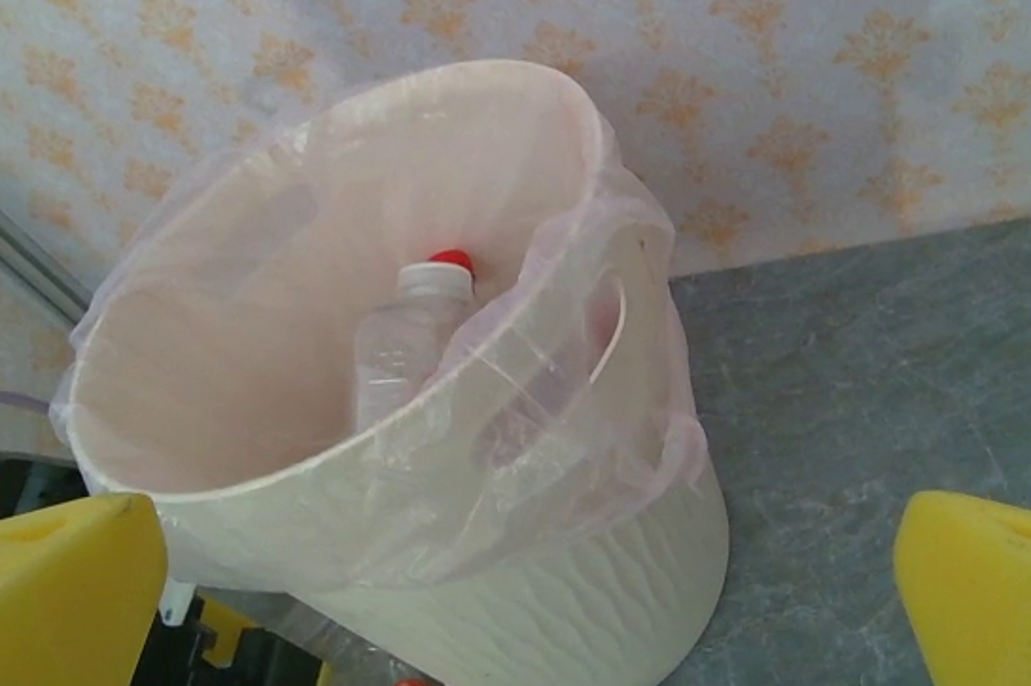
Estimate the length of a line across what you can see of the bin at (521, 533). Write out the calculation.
Real span ≈ 24.0 cm
Edges: (81, 470), (685, 357)
Apparent span = √((685 − 81)² + (470 − 357)²) = 614 px
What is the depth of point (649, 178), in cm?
60.7
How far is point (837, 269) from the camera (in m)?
0.583
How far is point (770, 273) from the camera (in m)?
0.609
